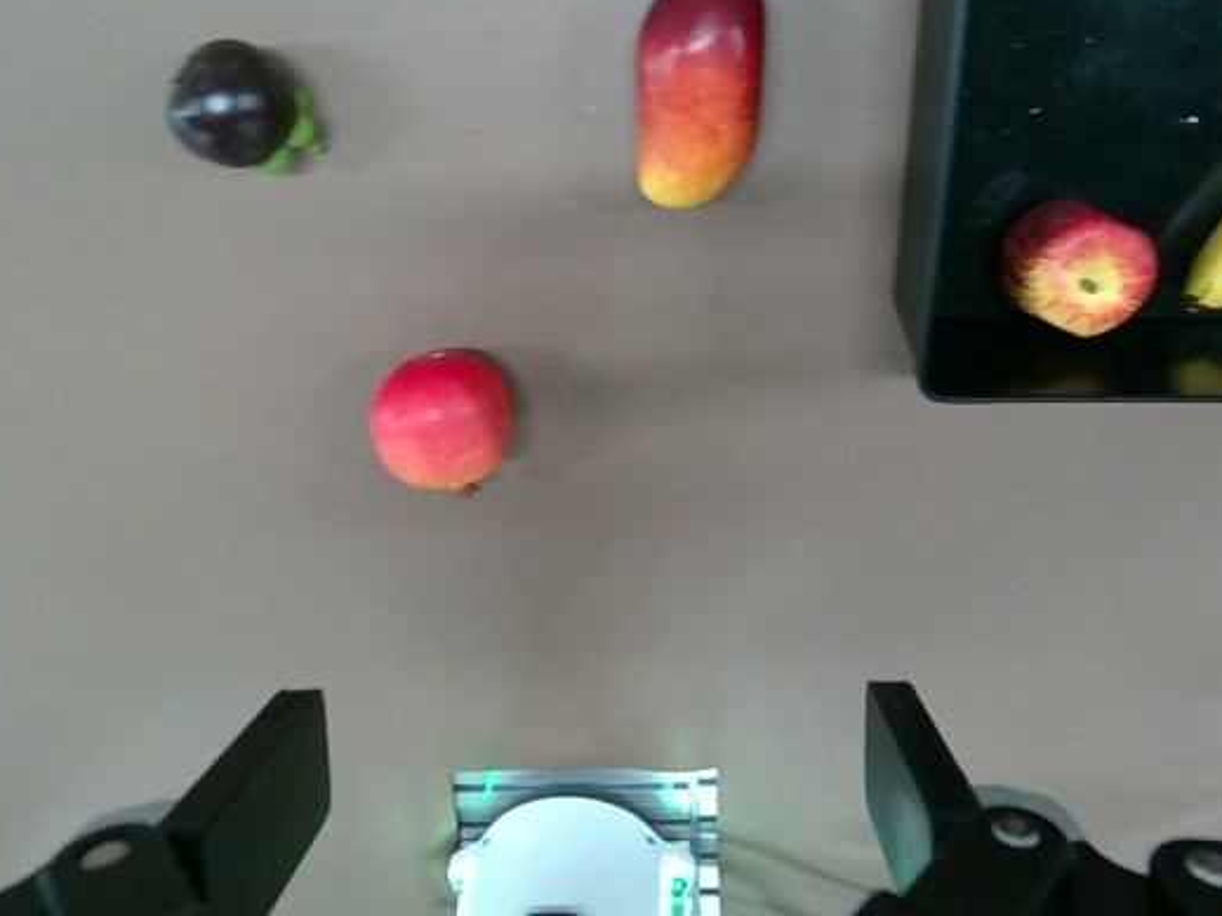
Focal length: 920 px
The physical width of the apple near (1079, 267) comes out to 3.0 inches.
